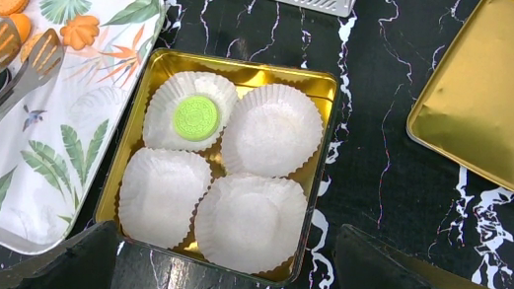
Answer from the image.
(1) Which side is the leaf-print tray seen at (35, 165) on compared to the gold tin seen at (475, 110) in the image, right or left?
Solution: Left
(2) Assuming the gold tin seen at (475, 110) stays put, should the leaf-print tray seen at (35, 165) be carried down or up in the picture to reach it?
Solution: Up
